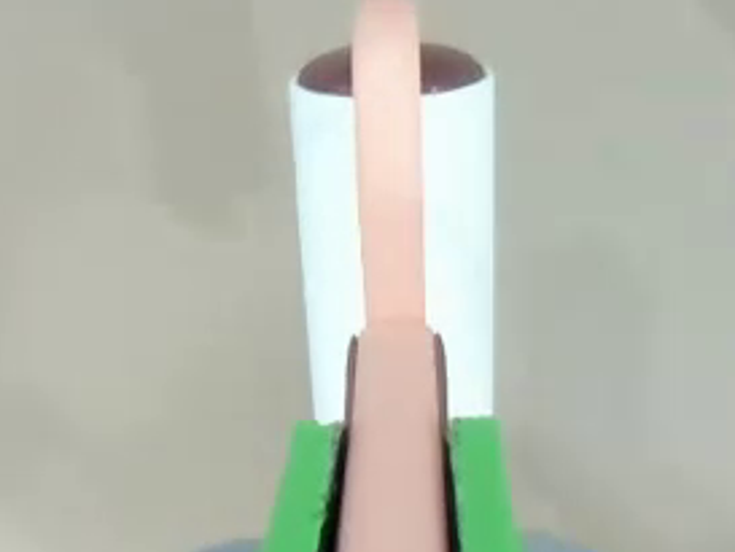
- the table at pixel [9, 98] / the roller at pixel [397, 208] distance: 26.6 cm
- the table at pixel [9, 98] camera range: 37.8 cm
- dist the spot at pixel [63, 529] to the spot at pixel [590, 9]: 32.4 cm
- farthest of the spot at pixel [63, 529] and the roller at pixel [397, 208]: the spot at pixel [63, 529]
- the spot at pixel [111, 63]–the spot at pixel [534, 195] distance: 18.3 cm
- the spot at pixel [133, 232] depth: 39.4 cm
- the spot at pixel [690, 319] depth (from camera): 42.2 cm
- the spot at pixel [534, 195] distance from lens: 40.5 cm
